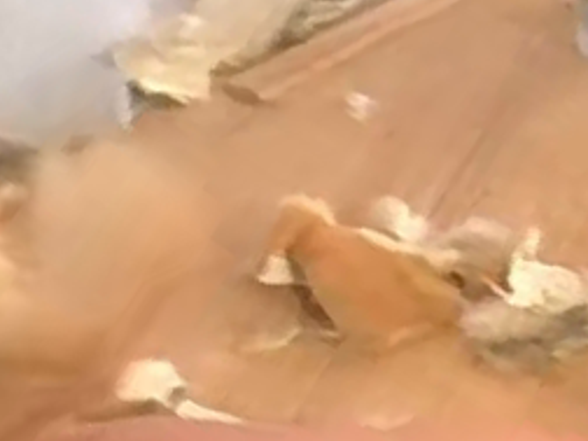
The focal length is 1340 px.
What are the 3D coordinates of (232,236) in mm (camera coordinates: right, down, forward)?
(-44, 12, 964)

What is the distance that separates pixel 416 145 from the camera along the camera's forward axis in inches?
42.18

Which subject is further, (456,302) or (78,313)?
(456,302)

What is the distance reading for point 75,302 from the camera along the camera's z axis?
244 millimetres

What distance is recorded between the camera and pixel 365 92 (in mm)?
1131

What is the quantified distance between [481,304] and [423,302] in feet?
0.12

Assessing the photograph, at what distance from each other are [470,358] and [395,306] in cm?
6.9

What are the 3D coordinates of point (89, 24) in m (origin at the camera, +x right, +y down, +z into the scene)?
(-0.190, -0.184, 1.292)

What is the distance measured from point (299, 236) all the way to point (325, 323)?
66 millimetres

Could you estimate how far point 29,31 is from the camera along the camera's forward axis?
1.23 metres

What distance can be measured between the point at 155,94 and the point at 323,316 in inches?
13.86

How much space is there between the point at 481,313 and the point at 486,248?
0.07 metres

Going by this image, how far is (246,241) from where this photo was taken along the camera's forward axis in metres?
0.97

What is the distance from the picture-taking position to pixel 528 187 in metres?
1.03

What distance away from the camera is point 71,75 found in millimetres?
1210

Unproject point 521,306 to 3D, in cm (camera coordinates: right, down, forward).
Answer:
(14.3, 5.5, 83.5)

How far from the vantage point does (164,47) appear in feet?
3.75

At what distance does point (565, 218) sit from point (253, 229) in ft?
0.74

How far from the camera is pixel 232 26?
122.7 cm
